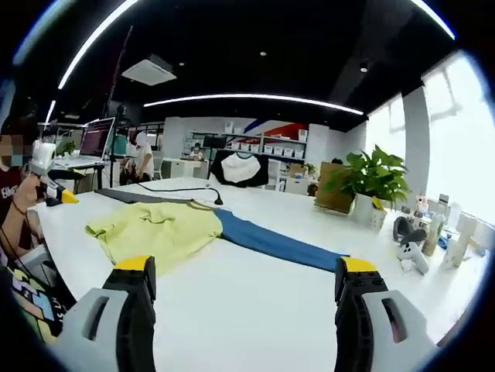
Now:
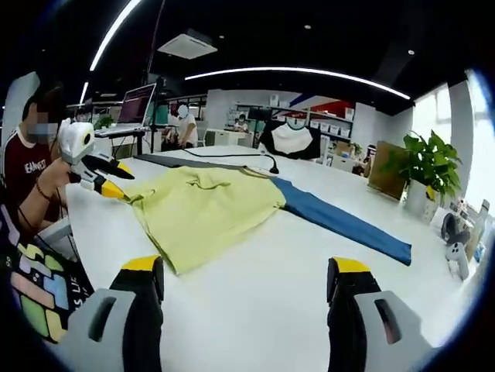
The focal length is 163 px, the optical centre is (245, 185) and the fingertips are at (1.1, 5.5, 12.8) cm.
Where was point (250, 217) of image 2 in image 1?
[190, 246]
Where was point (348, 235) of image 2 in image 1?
[279, 256]
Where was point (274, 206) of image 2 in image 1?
[211, 235]
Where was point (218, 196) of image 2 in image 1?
[165, 229]
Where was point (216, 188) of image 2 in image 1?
[164, 222]
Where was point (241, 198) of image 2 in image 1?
[185, 229]
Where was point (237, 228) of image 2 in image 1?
[178, 255]
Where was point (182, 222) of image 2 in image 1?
[137, 251]
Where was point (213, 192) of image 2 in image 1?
[161, 226]
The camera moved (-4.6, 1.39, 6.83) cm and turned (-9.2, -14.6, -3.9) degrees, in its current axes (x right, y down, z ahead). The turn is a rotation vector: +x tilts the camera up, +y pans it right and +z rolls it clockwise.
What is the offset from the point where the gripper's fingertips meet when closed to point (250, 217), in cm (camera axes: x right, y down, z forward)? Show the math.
In image 1: (190, 246)
Lens distortion: too large to triangulate
Depth ≈ 27.2 cm
Right of the camera = (x - centre x) × depth / focal length = (250 - 245) × 27.2 / 163 = 0.8 cm
Down from the camera = (y - centre y) × depth / focal length = (217 - 185) × 27.2 / 163 = 5.3 cm
From the fingertips = (right, down, depth) - fingertips = (0.8, 5.3, 27.2) - (1.1, 5.5, 12.8) = (-0.3, -0.2, 14.4) cm
Between the fingers? no
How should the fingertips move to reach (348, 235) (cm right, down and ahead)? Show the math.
In image 1: (279, 256)
Lens distortion: too large to triangulate
Depth ≈ 24.7 cm
Right of the camera ≈ 18.9 cm
Down from the camera ≈ 9.3 cm
From the fingertips = (right, down, depth) - fingertips = (18.9, 9.3, 24.7) - (1.1, 5.5, 12.8) = (17.8, 3.8, 11.9) cm
Between the fingers? no
